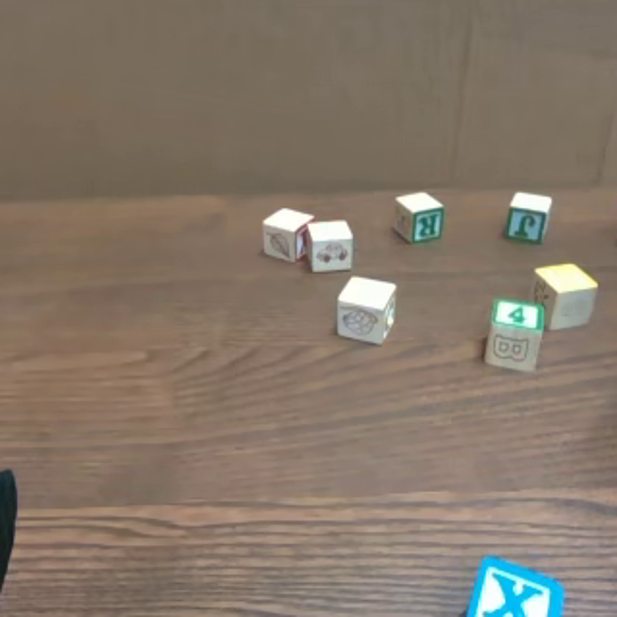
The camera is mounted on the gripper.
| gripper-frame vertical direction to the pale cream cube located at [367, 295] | down |
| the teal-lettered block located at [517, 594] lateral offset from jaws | right by 0.079 m |
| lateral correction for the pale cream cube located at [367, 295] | right |
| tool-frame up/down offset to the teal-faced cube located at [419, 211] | down by 0.100 m |
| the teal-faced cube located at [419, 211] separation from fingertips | 0.430 m |
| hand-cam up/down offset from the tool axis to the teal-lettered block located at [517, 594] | down by 0.127 m |
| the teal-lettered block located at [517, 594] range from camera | 0.222 m |
